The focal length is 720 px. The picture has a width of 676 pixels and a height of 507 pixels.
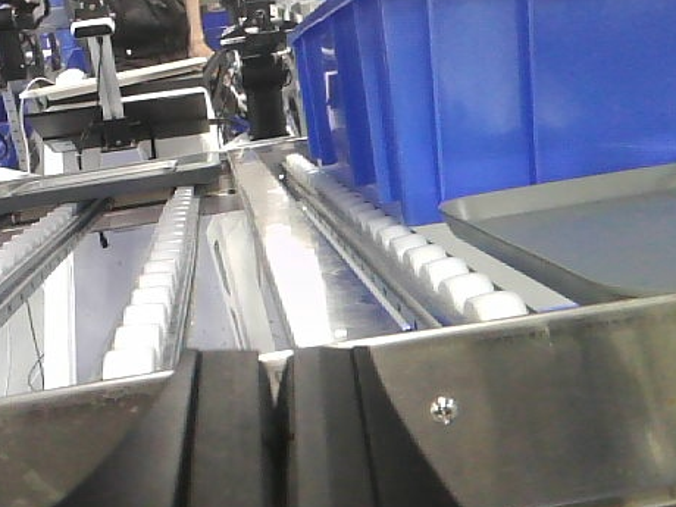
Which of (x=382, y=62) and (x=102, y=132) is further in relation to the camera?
(x=102, y=132)

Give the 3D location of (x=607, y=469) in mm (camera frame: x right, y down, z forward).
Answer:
(81, 65, 235)

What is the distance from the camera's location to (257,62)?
134.2 cm

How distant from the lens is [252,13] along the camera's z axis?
125.1cm

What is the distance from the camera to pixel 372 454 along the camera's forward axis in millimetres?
84

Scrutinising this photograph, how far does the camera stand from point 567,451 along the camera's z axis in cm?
23.3

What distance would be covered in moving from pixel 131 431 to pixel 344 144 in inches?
24.49

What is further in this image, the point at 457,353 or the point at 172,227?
the point at 172,227

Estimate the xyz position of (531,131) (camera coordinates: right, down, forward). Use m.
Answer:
(0.130, -0.083, 0.502)

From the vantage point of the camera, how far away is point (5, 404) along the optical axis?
0.687 ft

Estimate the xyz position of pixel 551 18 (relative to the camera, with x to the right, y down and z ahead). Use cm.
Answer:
(14.0, -15.5, 48.4)

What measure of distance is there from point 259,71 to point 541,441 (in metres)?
1.215

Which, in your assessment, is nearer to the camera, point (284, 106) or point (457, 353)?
point (457, 353)

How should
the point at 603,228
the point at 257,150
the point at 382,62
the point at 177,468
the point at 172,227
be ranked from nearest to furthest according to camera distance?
1. the point at 177,468
2. the point at 603,228
3. the point at 382,62
4. the point at 172,227
5. the point at 257,150

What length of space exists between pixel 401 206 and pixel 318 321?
19.6 cm

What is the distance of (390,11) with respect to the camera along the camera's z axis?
18.32 inches

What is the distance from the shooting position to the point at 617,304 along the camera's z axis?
0.801ft

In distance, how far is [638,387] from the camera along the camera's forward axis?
24.1 cm

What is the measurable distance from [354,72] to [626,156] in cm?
20.4

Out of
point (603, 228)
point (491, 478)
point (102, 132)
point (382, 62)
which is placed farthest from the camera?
point (102, 132)

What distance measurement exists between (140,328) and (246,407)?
279mm

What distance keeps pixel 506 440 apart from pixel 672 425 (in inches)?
2.17

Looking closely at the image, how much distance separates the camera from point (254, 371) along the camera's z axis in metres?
0.099
